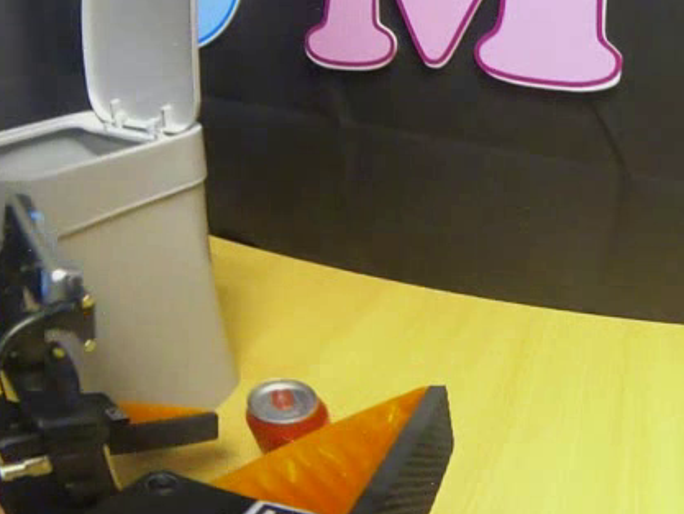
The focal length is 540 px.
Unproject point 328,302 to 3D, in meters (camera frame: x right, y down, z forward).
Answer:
(-0.018, 0.064, 0.655)

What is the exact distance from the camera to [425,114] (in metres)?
0.517

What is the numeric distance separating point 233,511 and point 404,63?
0.495m

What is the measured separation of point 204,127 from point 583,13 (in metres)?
0.499

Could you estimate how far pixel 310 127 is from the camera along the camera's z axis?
1.953ft

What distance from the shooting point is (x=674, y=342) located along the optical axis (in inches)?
19.79

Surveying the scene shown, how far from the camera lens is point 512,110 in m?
0.471

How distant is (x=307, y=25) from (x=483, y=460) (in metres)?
0.511

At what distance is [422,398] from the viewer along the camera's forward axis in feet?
0.489

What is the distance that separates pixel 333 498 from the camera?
0.336ft

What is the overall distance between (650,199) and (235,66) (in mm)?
509

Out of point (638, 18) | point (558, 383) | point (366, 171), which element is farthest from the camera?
point (366, 171)

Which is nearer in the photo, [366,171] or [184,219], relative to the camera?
[184,219]

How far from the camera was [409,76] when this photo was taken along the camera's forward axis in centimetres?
50.1

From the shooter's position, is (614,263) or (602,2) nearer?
(602,2)

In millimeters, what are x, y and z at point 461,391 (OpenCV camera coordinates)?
(107, 150, 490)

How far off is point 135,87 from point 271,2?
197mm

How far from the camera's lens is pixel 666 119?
402mm

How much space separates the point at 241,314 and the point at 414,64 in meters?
0.381

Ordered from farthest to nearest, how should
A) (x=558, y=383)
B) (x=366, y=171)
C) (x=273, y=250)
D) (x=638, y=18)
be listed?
(x=273, y=250) > (x=366, y=171) > (x=558, y=383) > (x=638, y=18)

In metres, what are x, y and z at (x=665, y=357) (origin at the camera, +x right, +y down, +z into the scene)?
(0.337, 0.138, 0.485)

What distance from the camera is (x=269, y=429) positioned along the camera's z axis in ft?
1.102

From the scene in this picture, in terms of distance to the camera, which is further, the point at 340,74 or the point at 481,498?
the point at 340,74
